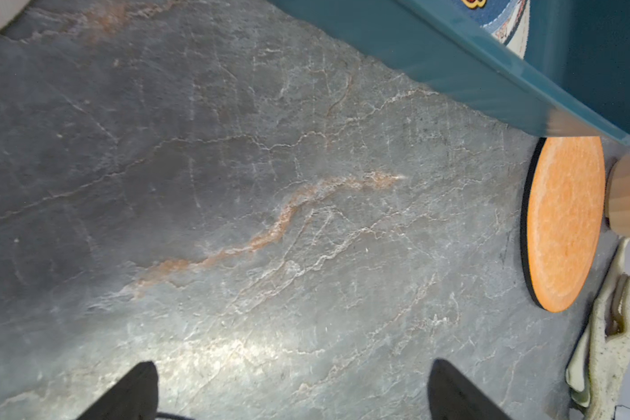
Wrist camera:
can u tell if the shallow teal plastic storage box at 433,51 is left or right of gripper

right

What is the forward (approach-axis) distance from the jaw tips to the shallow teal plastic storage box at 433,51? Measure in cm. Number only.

10

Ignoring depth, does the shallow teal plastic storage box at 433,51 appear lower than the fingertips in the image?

no

